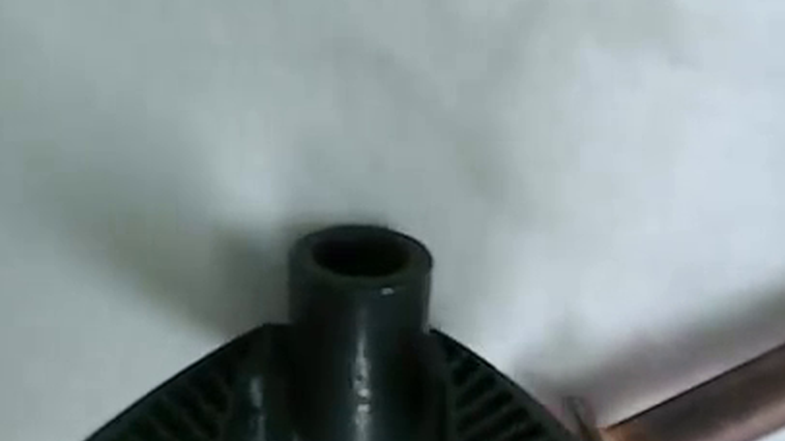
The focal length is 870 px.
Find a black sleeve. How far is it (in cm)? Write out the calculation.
Location: (362, 352)
Edges: (290, 368), (418, 368)
Apparent span = 418 - 290 = 128 px
Real span ≈ 1.7 cm
Distance = focal length * real span / apparent span = 870 * 1.7 / 128 = 11.6 cm
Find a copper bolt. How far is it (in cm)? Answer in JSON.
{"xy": [768, 389], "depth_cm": 10.8}
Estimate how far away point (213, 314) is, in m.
0.118
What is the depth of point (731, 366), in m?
0.119
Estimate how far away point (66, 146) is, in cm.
10.8
